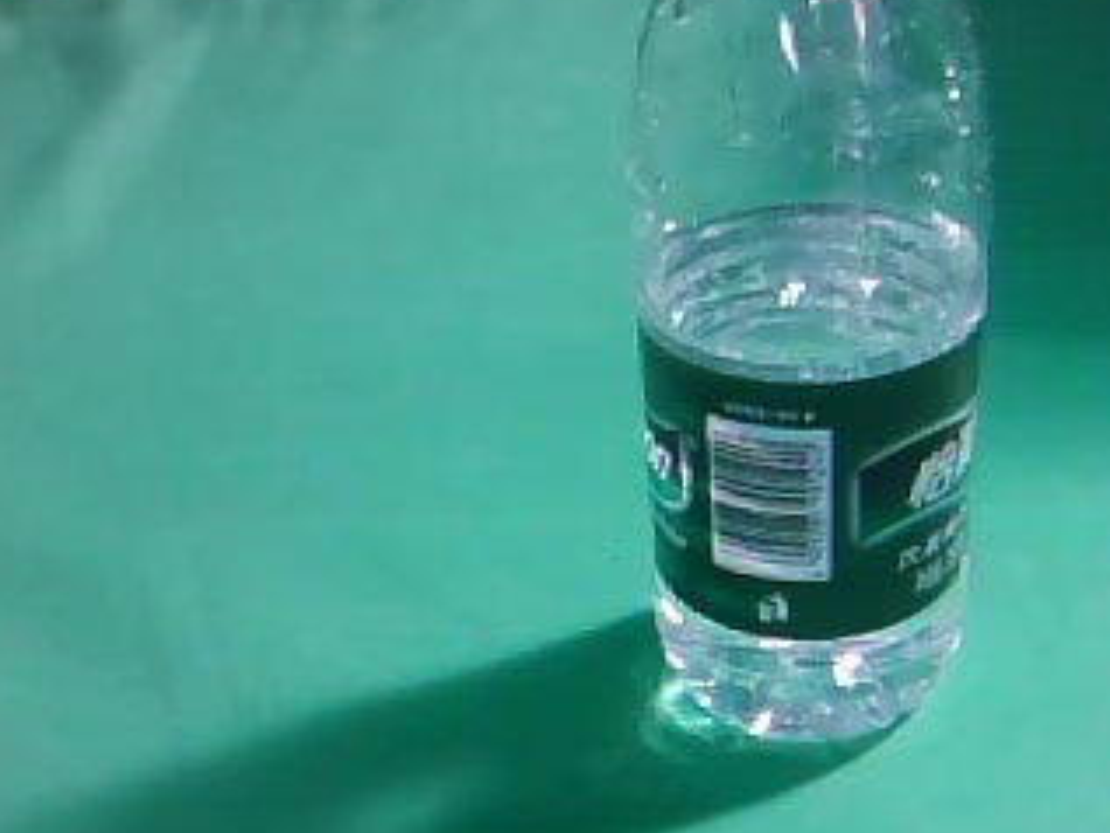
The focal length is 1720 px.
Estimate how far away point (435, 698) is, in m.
0.35
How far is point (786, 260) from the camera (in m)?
0.27
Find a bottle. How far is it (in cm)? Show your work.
Position in the image: (807, 110)
Edge pixels: (642, 316), (982, 316)
Span in pixels = 982 - 642 = 340 px
Real span ~ 5.6 cm
Distance from the camera = focal length * real span / span in pixels = 1720 * 5.6 / 340 = 28.3 cm
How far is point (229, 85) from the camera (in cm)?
59.2
